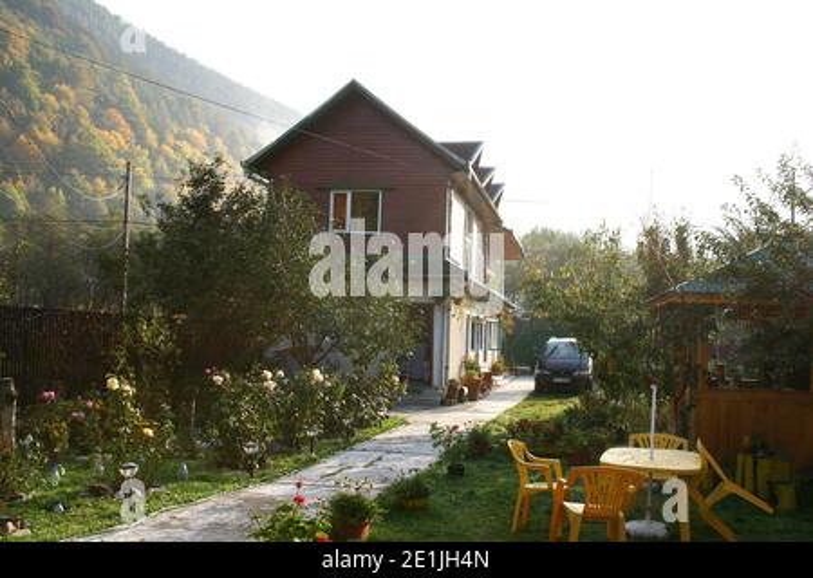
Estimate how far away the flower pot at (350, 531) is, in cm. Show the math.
Endpoints: (330, 531), (370, 530)
Real size ≈ 34.0 cm
Size in pixels = √((370 - 330)² + (531 - 530)²) = 40 px
Focal length ≈ 770 px
Depth = focal length × real size / size in pixels = 770 × 34.0 / 40 = 654.5 cm
